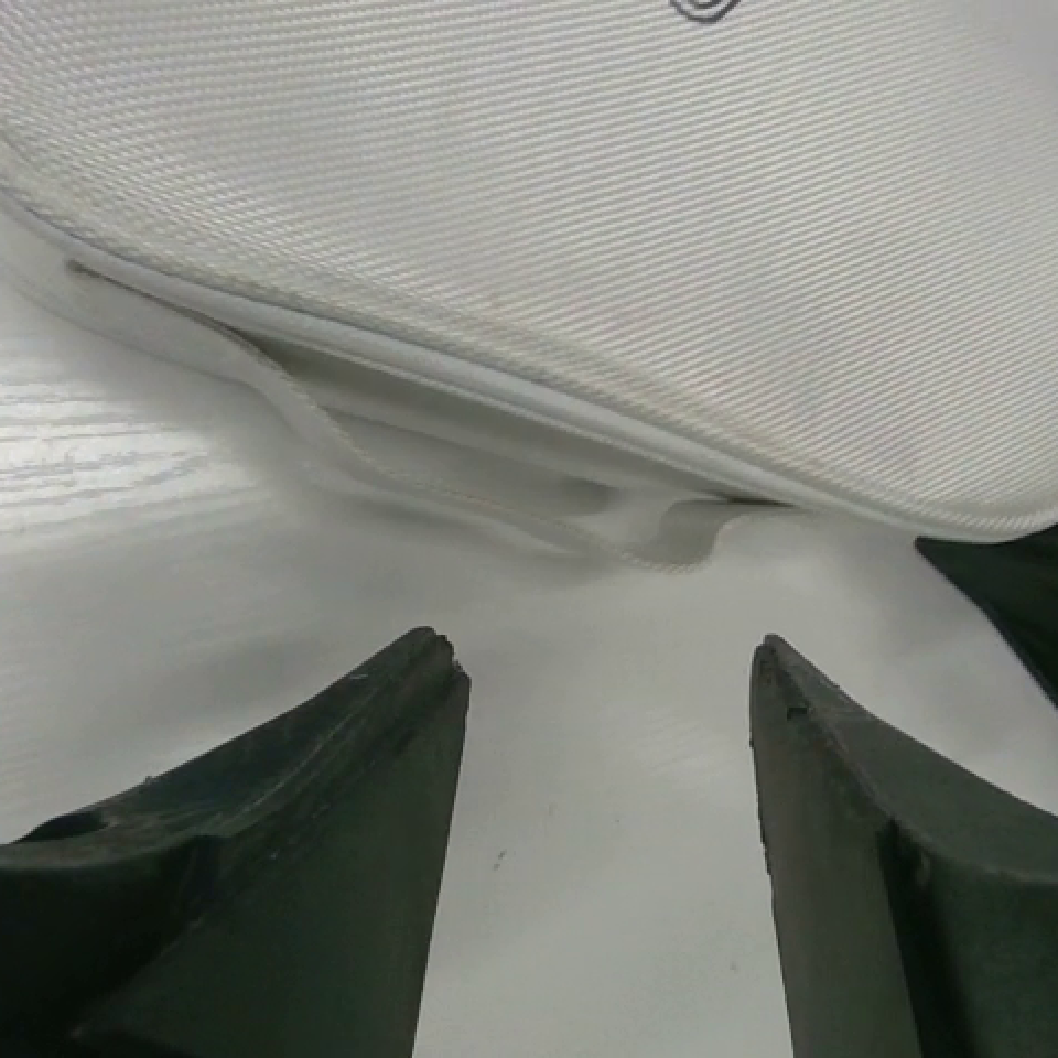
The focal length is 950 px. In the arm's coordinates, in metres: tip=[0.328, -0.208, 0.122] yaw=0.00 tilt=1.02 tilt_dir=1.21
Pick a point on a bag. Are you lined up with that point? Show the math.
Bag: at (686, 254)
Going straight down, the gripper lands at: (393, 611)
Offset right in the picture ≈ 0.029 m
Offset up in the picture ≈ 0.071 m
Picture right, in the arm's axes = (cos(yaw), sin(yaw)) = (cos(0.00), sin(0.00)) = (1.000, 0.000)
Picture up, in the arm's axes = (-sin(yaw), cos(yaw)) = (0.000, 1.000)
Move = offset right * picture right + offset up * picture up = 0.029 * (1.000, 0.000) + 0.071 * (0.000, 1.000) = (0.029, 0.071) m
Goal = tip + move = (0.328, -0.208) + (0.029, 0.071) = (0.357, -0.137) m
Length of the move = sqrt(0.029^2 + 0.071^2) = 0.077 m
Lined up (within 0.02 m)? 0.077 >= 0.02, so no
